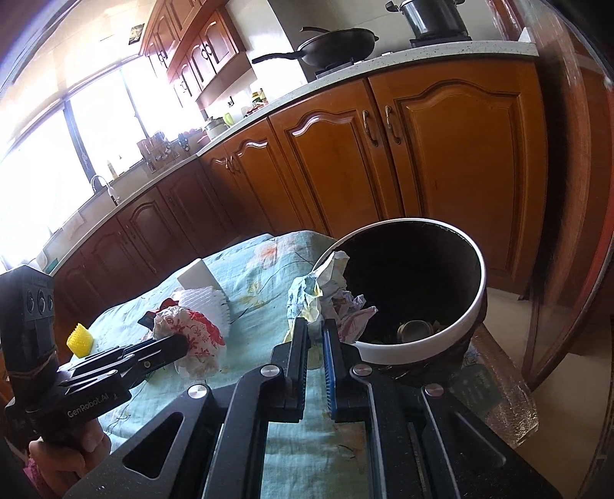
Report the depth value at pixel (167, 395).
About 21.9 centimetres.
I'd like the distance from the camera to pixel (483, 126).
About 34.7 centimetres.
is the camera less than 40 centimetres away from pixel (275, 89)
Return a boolean.
False
